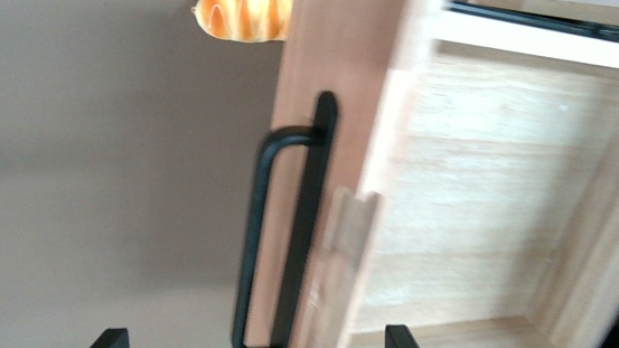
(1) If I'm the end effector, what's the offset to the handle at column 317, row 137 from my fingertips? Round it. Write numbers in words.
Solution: Three centimetres to the right, six centimetres up, seven centimetres forward.
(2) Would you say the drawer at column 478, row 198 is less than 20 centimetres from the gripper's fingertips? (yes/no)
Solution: No.
